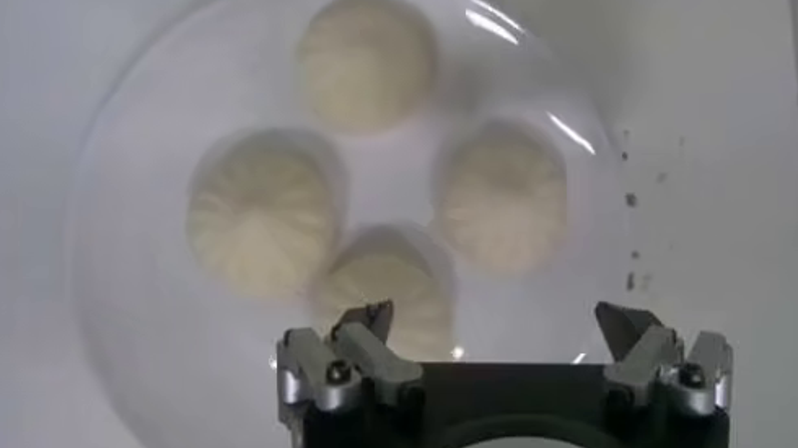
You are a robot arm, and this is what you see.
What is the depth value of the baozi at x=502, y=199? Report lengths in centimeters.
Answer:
From the lens, the baozi at x=502, y=199 is about 34.2 cm away.
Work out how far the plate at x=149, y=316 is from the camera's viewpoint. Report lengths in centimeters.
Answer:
The plate at x=149, y=316 has a depth from the camera of 28.9 cm.
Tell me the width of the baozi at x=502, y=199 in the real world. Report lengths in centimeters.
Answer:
The estimated width of the baozi at x=502, y=199 is 8.4 cm.
